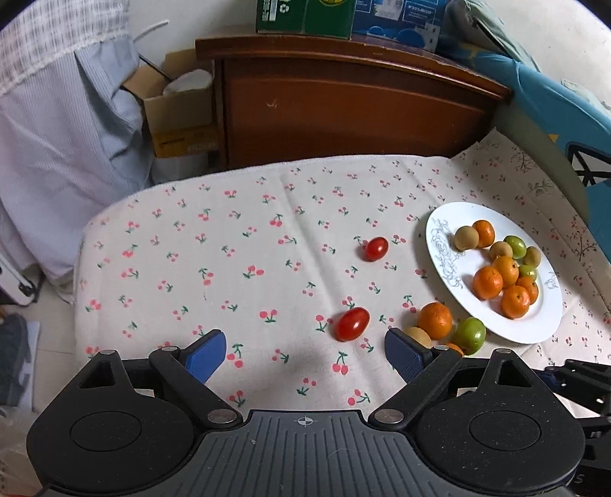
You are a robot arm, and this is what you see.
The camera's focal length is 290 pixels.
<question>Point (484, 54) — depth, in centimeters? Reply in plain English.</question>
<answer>Relative to the camera, point (484, 54) sits at a depth of 36.1 centimeters.</answer>
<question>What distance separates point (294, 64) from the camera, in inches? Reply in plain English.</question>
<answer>Relative to the camera, point (294, 64) sits at a depth of 11.5 inches.</answer>
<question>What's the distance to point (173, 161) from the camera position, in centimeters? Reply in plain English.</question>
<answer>The z-distance from the camera to point (173, 161) is 49.2 centimeters.</answer>
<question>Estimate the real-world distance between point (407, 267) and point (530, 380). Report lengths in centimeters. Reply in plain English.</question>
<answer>distance from point (407, 267) to point (530, 380) is roughly 21.6 centimeters</answer>
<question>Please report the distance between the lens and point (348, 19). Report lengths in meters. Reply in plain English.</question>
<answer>Measured from the camera, point (348, 19) is 0.243 meters away.</answer>
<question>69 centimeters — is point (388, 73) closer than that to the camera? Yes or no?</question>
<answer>Yes.</answer>
